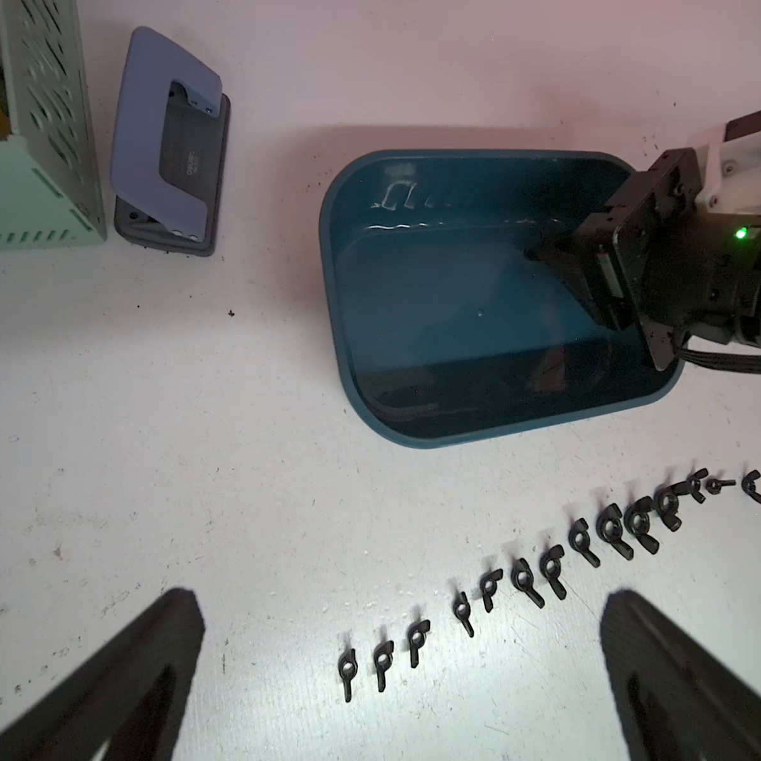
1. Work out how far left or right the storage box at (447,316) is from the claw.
From here, 0.036 m to the right.
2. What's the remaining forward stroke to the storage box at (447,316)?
Still 0.236 m.
